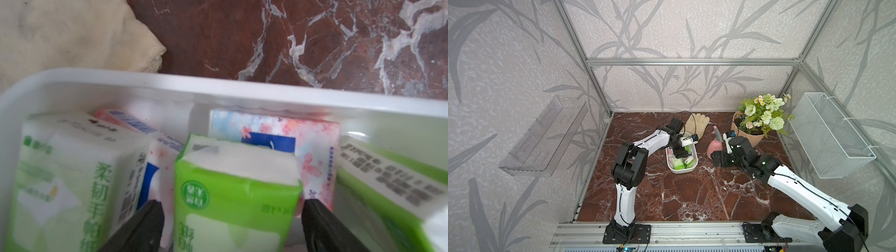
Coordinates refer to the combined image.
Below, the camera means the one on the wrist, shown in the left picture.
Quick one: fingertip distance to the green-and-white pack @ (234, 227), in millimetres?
Roughly 19 millimetres.
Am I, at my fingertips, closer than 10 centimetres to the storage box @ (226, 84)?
yes
